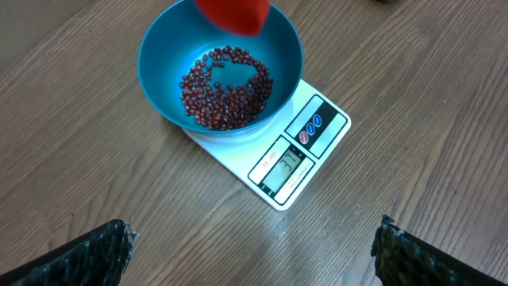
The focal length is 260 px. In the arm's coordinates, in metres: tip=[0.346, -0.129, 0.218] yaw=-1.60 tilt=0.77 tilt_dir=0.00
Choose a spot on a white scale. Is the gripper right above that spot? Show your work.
White scale: pixel (274, 154)
Going straight down, the gripper lands at: (257, 229)
Gap right in the image ≈ 0.019 m
Gap up in the image ≈ 0.088 m
Image right, in the arm's axes = (cos(yaw), sin(yaw)) = (cos(-1.60), sin(-1.60)) = (-0.029, -1.000)
Image up, in the arm's axes = (-sin(yaw), cos(yaw)) = (1.000, -0.029)
Move = gap right × image right + gap up × image up = 0.019 × (-0.029, -1.000) + 0.088 × (1.000, -0.029) = (0.087, -0.022) m
Goal = tip + move = (0.346, -0.129) + (0.087, -0.022) = (0.433, -0.151) m
Distance to move = √(0.087² + (-0.022)²) = 0.090 m
Lined up (within 0.02 m)? 0.090 ≥ 0.02, so no
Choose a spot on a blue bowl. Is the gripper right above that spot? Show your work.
Blue bowl: pixel (182, 36)
Going straight down, the gripper lands at: (257, 229)
Gap right in the image ≈ -0.090 m
Gap up in the image ≈ 0.216 m
Image right, in the arm's axes = (cos(yaw), sin(yaw)) = (cos(-1.60), sin(-1.60)) = (-0.029, -1.000)
Image up, in the arm's axes = (-sin(yaw), cos(yaw)) = (1.000, -0.029)
Move = gap right × image right + gap up × image up = -0.090 × (-0.029, -1.000) + 0.216 × (1.000, -0.029) = (0.219, 0.084) m
Goal = tip + move = (0.346, -0.129) + (0.219, 0.084) = (0.565, -0.045) m
Distance to move = √(0.219² + 0.084²) = 0.235 m
Lined up (within 0.02 m)? 0.235 ≥ 0.02, so no
